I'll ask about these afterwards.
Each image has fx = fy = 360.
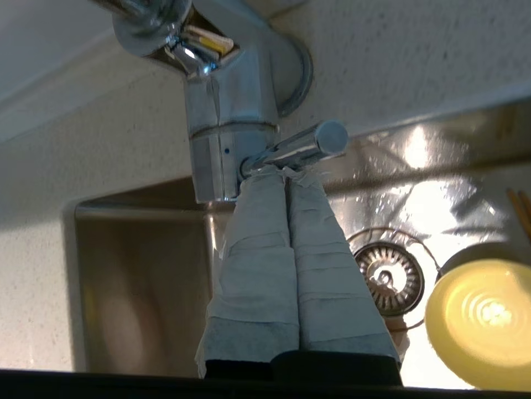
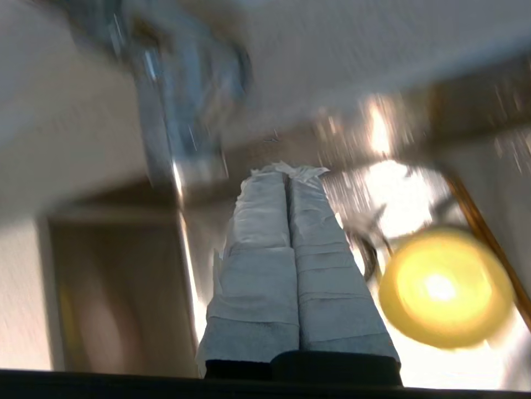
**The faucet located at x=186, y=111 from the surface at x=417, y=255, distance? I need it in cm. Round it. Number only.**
31

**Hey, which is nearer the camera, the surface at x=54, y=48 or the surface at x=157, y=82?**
surface at x=157, y=82

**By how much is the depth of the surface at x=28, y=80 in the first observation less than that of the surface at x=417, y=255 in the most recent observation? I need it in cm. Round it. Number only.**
10

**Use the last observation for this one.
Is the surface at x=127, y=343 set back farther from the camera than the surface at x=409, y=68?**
Yep.

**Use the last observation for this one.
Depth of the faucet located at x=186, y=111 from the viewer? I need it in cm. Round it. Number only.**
20

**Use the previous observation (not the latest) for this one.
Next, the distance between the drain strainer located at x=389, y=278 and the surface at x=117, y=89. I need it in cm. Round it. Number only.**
34

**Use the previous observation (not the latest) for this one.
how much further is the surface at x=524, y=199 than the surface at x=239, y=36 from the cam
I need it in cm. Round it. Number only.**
18

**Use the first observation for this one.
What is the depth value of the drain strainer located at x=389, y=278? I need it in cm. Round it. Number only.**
41

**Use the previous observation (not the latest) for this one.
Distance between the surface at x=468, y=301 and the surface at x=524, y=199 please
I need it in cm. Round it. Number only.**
11

